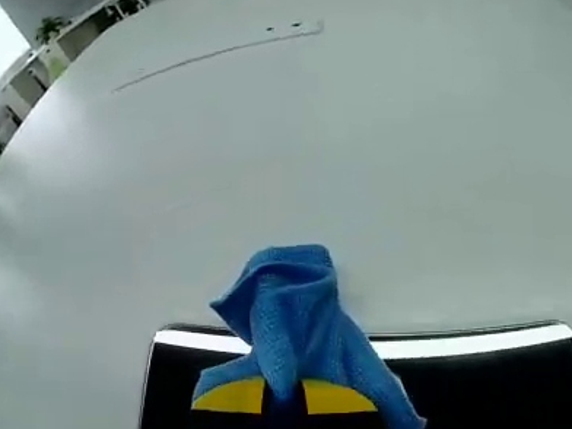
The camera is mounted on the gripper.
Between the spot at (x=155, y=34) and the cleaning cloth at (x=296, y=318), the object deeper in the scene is the spot at (x=155, y=34).
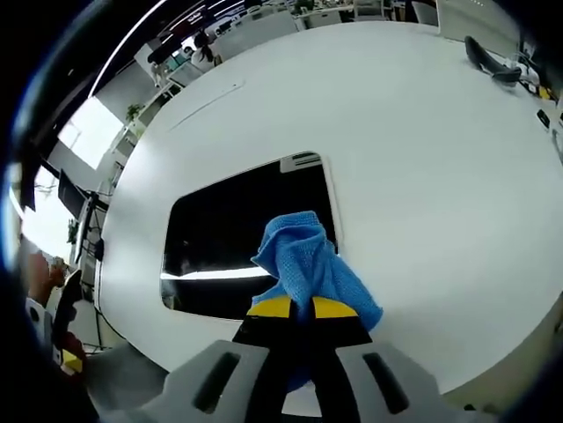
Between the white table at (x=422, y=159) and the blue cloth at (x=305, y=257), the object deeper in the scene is the white table.
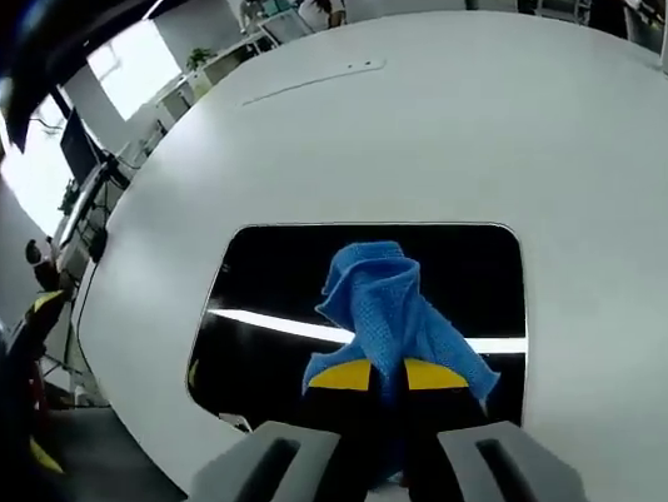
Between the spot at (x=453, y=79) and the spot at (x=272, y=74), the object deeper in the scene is the spot at (x=272, y=74).
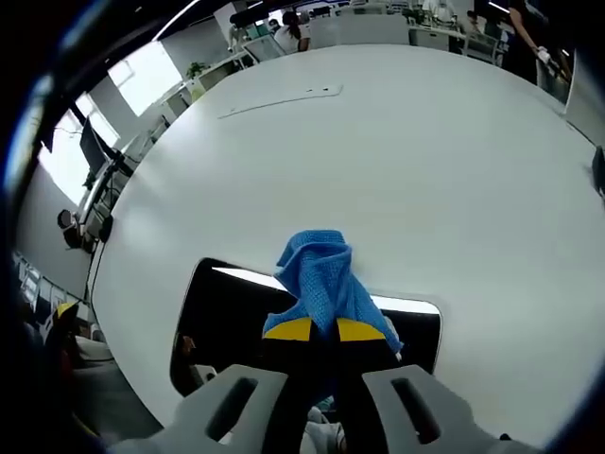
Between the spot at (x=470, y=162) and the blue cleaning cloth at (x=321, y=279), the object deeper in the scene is the spot at (x=470, y=162).
